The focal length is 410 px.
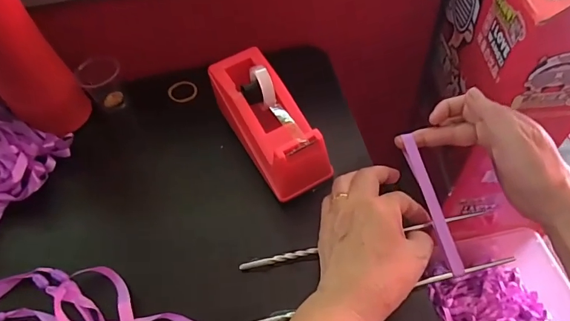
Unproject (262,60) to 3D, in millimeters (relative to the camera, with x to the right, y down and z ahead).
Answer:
(-23, -103, 418)

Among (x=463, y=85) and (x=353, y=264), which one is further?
(x=463, y=85)

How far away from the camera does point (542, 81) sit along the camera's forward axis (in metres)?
0.396

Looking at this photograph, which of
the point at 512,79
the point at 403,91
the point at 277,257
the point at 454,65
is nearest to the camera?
the point at 277,257

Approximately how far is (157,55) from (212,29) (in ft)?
0.277

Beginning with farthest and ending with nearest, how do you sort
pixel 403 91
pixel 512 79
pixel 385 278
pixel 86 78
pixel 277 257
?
pixel 403 91 → pixel 86 78 → pixel 512 79 → pixel 277 257 → pixel 385 278

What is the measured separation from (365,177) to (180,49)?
13.46 inches

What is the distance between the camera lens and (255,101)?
1.279 feet

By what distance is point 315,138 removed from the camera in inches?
13.80

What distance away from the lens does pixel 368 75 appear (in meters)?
0.590

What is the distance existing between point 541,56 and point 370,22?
246 millimetres

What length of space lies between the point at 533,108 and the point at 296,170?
0.890ft

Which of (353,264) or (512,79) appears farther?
(512,79)

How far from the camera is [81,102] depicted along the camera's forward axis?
1.562 ft

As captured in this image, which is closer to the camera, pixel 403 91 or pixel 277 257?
pixel 277 257

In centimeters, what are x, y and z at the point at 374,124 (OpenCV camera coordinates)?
(13.4, -5.3, 60.2)

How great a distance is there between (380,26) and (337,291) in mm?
407

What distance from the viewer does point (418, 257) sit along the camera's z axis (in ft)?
1.013

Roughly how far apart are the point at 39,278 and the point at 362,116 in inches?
17.61

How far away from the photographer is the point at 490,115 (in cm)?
33.1

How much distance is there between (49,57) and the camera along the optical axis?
430 mm

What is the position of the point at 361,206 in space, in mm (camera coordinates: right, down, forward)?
(60, 36, 319)

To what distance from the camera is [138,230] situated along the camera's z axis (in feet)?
1.911
